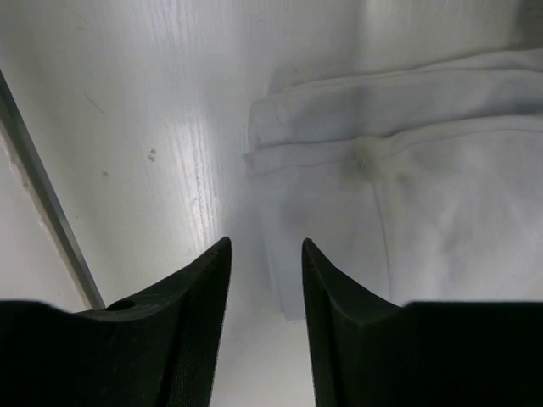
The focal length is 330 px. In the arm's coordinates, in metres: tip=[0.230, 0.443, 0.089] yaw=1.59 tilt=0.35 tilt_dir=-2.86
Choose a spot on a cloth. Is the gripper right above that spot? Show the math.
Cloth: at (422, 205)
Spot straight below the gripper: (279, 180)
Offset right in the image ≈ 0.084 m
Offset up in the image ≈ -0.008 m
Image right, in the arm's axes = (cos(yaw), sin(yaw)) = (cos(1.59), sin(1.59)) = (-0.019, 1.000)
Image up, in the arm's axes = (-sin(yaw), cos(yaw)) = (-1.000, -0.019)
Move = offset right · image right + offset up · image up = 0.084 · (-0.019, 1.000) + (-0.008) · (-1.000, -0.019) = (0.006, 0.084) m
Goal = tip + move = (0.230, 0.443) + (0.006, 0.084) = (0.236, 0.527) m
Length of the move = √(0.006² + 0.084²) = 0.084 m
Lined up (within 0.02 m)? 0.084 ≥ 0.02, so no
